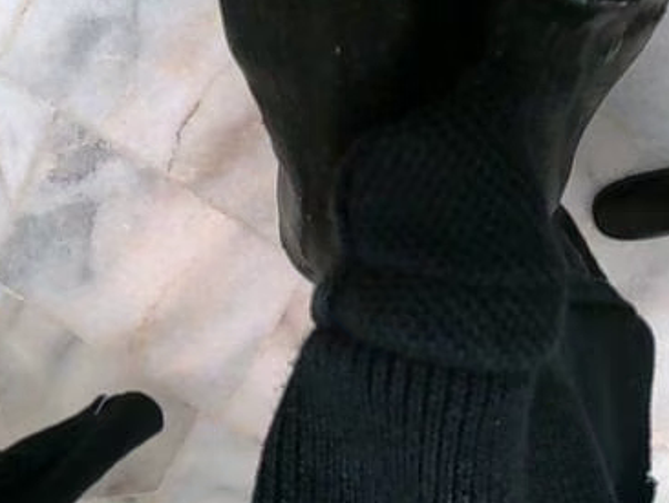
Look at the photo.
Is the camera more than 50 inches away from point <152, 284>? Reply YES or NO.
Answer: NO
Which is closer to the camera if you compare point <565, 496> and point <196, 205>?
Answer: point <565, 496>
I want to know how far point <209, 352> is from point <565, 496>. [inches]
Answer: about 33.3 inches
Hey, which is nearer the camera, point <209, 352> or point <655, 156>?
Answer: point <655, 156>
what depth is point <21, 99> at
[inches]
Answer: about 33.1 inches
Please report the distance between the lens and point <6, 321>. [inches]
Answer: about 37.2 inches
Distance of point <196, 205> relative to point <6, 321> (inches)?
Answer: about 12.6 inches
